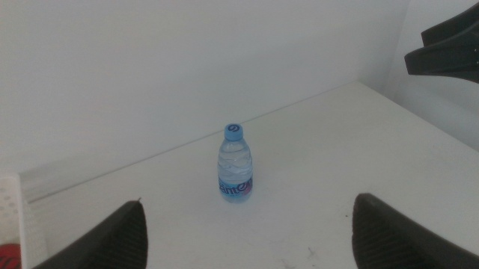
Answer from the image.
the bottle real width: 0.06m
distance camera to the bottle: 0.57m
